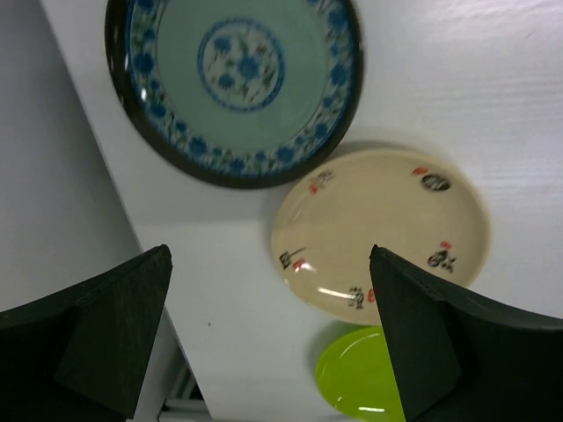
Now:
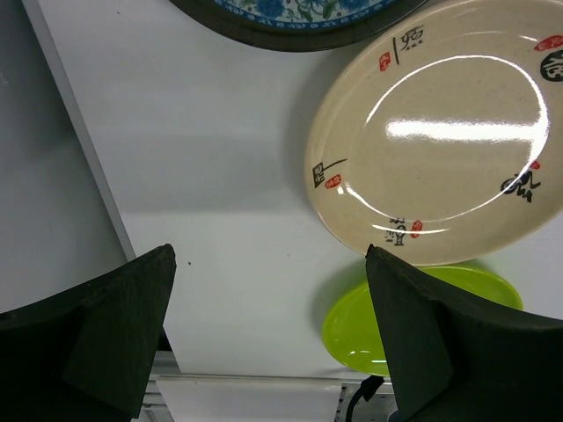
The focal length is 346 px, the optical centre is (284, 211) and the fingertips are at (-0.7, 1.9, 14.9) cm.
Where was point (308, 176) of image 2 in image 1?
[277, 262]
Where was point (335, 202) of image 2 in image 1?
[303, 278]
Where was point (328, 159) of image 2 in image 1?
[291, 249]
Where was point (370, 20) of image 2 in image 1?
[295, 169]
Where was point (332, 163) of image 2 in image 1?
[294, 252]
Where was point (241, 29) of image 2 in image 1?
[220, 178]
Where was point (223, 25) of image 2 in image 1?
[208, 177]
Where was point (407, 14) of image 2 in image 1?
[318, 164]
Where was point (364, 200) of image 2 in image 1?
[326, 276]
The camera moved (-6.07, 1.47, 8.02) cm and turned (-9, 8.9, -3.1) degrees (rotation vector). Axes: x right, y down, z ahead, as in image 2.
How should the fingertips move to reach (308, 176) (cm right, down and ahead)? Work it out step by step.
In image 1: (277, 262)
Lens distortion: small
With the camera's turn undone = (277, 262) rotated by (9, -8.9, 3.1) degrees = (222, 206)
Shift in x = 222 - 308 = -86 px
Pixels from centre = 222 - 284 = -62 px
Depth = (focal length * move right - pixels from centre * move ahead) / shift = (346 * (-6.07) - (-62) * 8.02) / (-86) = (-2100.22 - (-497.24)) / (-86) = -1602.98 / (-86) = 18.6 cm
Right of the camera = (x - centre x) * depth / focal length = (308 - 284) * 18.6 / 346 = 1.3 cm
Down from the camera = (y - centre y) * depth / focal length = (176 - 211) * 18.6 / 346 = -1.9 cm
From the fingertips = (right, down, depth) - fingertips = (1.3, -1.9, 18.6) - (-0.7, 1.9, 14.9) = (2.0, -3.8, 3.7) cm
Between the fingers? no
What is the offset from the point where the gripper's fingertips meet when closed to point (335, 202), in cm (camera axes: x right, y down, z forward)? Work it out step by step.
In image 1: (303, 278)
Lens distortion: small
With the camera's turn undone = (303, 278) rotated by (9, -8.9, 3.1) degrees = (247, 222)
Shift in x = 247 - 335 = -88 px
Pixels from centre = 247 - 284 = -37 px
Depth = (focal length * move right - pixels from centre * move ahead) / shift = (346 * (-6.07) - (-37) * 8.02) / (-88) = (-2100.22 - (-296.74)) / (-88) = -1803.48 / (-88) = 20.5 cm
Right of the camera = (x - centre x) * depth / focal length = (335 - 284) * 20.5 / 346 = 3.0 cm
Down from the camera = (y - centre y) * depth / focal length = (202 - 211) * 20.5 / 346 = -0.5 cm
From the fingertips = (right, down, depth) - fingertips = (3.0, -0.5, 20.5) - (-0.7, 1.9, 14.9) = (3.7, -2.4, 5.6) cm
Between the fingers? no
